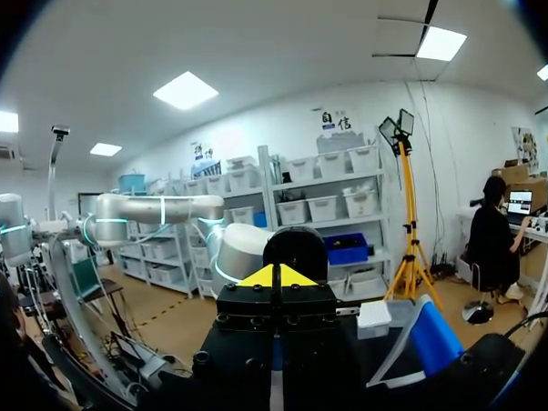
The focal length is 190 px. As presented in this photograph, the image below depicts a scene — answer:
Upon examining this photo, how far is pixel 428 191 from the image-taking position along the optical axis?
5.920ft

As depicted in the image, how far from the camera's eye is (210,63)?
1466 millimetres

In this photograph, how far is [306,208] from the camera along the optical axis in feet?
6.393

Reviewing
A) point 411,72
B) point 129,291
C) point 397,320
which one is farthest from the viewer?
point 129,291

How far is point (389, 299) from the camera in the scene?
5.041ft

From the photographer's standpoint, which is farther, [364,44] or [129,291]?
[129,291]

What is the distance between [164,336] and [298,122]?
2983 millimetres

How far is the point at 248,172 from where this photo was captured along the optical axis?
6.880ft

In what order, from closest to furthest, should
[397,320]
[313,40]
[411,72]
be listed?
[397,320], [313,40], [411,72]

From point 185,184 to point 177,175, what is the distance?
0.913m

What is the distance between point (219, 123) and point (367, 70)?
2244mm

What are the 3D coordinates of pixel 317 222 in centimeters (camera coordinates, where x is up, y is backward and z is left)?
(-16.5, -183.7, -42.0)

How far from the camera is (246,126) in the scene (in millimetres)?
2546

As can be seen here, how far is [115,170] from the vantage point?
151.93 inches

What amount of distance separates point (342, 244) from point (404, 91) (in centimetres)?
221.3

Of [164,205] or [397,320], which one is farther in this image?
[164,205]

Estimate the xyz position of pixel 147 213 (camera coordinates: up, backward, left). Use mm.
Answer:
(-31, -549, 430)

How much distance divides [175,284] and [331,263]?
237.5 cm

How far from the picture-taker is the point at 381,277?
1901mm

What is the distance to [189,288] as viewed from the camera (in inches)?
94.52

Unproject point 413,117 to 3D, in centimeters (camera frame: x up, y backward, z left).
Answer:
(78.8, -127.6, -127.8)

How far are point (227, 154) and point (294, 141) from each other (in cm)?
99.4

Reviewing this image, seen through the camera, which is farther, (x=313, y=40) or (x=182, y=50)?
(x=313, y=40)
